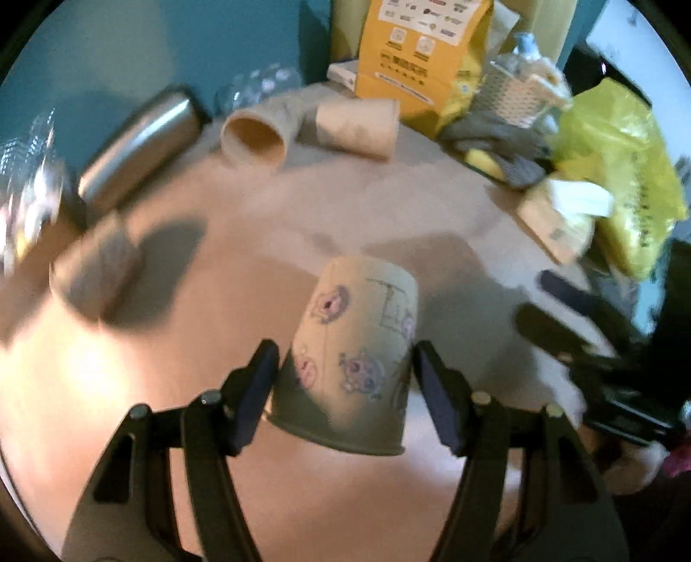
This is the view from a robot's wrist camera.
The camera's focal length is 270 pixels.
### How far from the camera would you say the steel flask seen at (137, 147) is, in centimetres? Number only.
18.9

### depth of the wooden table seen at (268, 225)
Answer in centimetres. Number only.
22.8

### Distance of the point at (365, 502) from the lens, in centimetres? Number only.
14.1

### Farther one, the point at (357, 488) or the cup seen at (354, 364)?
point at (357, 488)

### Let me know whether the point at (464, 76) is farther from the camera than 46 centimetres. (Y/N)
N.

